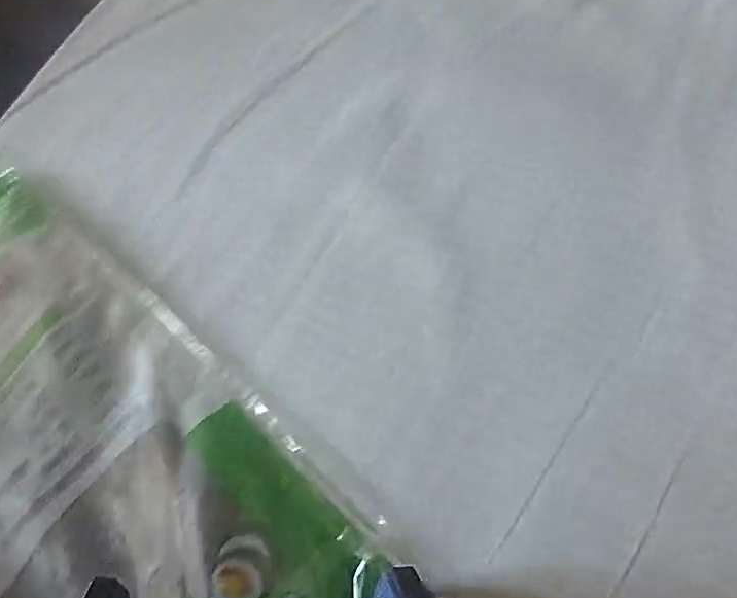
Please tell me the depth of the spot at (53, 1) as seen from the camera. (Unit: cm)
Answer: 65.9
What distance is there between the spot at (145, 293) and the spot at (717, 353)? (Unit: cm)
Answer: 14.1
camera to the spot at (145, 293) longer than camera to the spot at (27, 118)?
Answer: No.
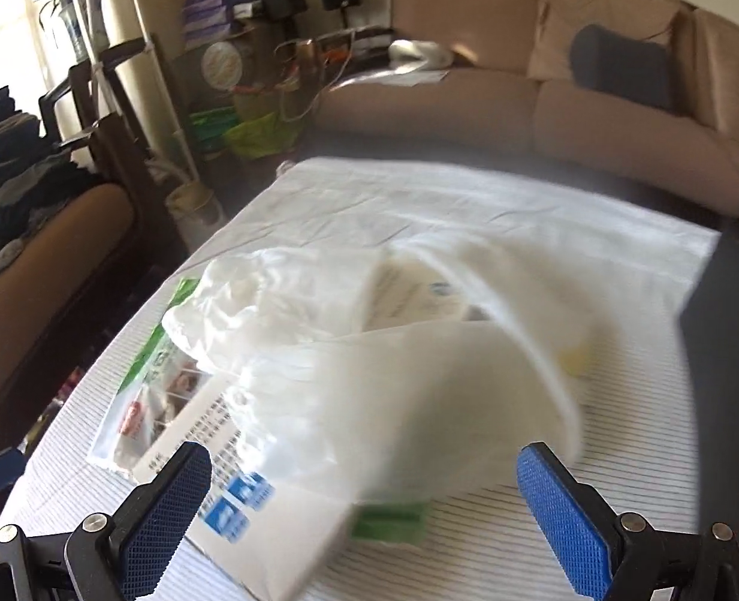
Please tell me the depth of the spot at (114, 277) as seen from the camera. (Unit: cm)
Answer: 69.8
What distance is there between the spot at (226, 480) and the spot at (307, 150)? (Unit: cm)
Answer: 112.2
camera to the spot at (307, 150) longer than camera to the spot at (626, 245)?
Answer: Yes.
